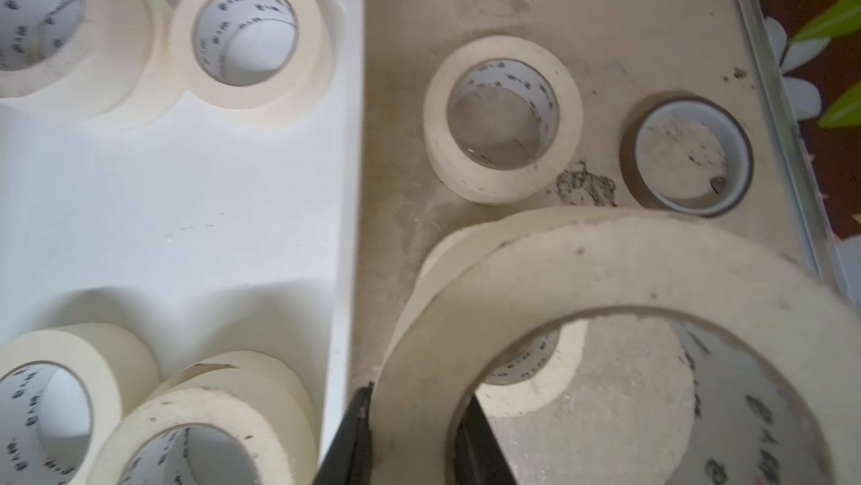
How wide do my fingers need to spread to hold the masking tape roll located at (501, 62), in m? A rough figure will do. roughly 0.11 m
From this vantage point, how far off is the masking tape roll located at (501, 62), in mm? It's 253 mm away.
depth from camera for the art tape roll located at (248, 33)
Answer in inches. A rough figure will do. Its depth is about 12 in.
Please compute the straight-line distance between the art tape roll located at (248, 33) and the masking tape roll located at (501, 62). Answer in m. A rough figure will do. Looks like 0.22 m.
